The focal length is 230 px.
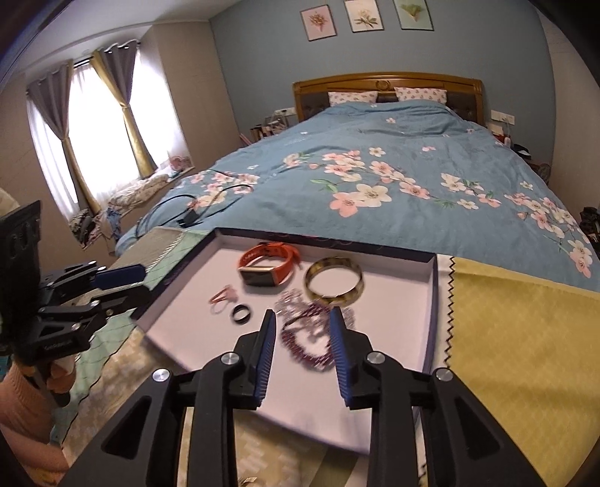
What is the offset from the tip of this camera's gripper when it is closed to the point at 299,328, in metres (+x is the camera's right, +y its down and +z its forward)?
(-0.002, 0.027, 0.076)

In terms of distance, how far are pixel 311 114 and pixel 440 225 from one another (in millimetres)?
2079

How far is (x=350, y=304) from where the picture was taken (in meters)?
0.214

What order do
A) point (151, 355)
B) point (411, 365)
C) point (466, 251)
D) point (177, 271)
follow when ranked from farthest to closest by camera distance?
point (466, 251) → point (177, 271) → point (151, 355) → point (411, 365)

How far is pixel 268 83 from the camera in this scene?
1975 mm

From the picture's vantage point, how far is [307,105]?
6.261ft

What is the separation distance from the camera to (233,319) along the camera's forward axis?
0.746 ft

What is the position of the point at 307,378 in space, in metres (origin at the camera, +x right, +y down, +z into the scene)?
(0.005, 0.096, 0.167)

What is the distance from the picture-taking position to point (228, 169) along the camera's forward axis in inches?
41.47

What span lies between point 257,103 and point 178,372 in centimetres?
282.3

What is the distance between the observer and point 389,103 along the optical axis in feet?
4.626

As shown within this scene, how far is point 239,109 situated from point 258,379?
120.76 inches

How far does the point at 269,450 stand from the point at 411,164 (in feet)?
2.721

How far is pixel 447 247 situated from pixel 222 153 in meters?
2.742

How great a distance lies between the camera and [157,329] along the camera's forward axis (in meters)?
0.234

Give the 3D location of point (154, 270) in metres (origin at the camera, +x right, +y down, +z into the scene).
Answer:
(-0.246, 0.019, 0.331)

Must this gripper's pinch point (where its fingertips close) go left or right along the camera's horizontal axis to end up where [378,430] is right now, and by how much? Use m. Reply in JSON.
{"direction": "right", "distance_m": 0.020}

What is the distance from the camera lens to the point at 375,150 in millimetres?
746

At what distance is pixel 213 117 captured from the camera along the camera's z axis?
85.72 inches

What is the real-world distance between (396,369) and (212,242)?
0.310 meters

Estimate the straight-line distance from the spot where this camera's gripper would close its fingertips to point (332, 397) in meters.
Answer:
0.075

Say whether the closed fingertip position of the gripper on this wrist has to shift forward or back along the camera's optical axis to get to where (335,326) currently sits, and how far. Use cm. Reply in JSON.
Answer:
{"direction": "back", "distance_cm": 2.2}

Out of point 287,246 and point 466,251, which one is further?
point 466,251

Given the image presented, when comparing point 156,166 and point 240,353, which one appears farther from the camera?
point 156,166

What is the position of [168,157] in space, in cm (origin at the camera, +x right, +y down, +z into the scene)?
(-156.7, -121.1, 219.9)

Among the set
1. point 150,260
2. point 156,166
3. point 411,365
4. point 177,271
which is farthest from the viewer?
point 156,166
